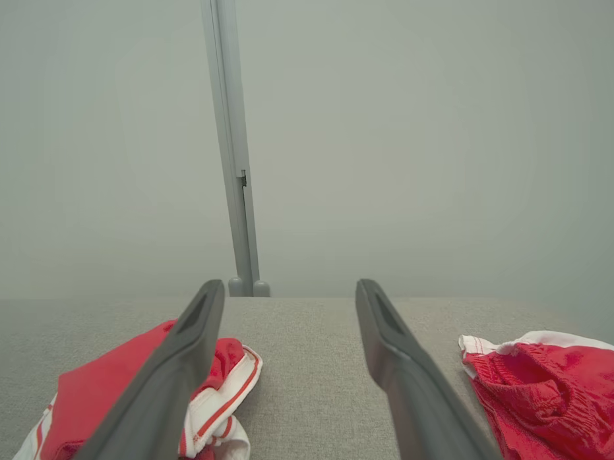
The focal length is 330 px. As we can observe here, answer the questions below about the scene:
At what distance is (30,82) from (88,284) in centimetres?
48.2

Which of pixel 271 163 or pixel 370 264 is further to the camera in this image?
pixel 370 264

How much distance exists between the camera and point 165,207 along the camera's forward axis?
73.4cm

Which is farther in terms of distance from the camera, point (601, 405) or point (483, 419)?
point (483, 419)

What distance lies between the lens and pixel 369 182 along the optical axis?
68.4cm

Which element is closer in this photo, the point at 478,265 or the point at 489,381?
the point at 489,381

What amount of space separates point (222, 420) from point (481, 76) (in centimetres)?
67.9

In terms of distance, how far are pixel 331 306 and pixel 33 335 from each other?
1.265 feet

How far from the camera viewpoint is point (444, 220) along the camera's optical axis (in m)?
0.705

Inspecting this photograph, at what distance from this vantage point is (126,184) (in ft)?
2.352

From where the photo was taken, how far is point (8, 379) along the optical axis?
290mm

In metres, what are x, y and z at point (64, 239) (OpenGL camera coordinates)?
(-0.610, -0.022, -0.767)

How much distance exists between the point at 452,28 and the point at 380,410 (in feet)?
2.040

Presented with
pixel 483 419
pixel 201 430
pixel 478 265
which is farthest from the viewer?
pixel 478 265

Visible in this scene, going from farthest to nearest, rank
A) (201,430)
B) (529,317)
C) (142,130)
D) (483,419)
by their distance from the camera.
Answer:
(142,130) > (529,317) > (483,419) > (201,430)

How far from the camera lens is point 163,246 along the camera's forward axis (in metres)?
0.766

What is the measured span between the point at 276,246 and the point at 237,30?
0.423 m

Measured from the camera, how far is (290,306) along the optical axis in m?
0.440

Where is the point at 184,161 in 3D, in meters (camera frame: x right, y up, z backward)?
(-0.265, 0.148, -0.699)

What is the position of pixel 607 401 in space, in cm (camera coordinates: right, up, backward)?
(21.8, -12.3, -23.0)

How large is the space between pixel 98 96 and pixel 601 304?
119.0 centimetres

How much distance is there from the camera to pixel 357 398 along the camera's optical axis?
27.7 cm

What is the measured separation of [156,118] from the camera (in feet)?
2.200
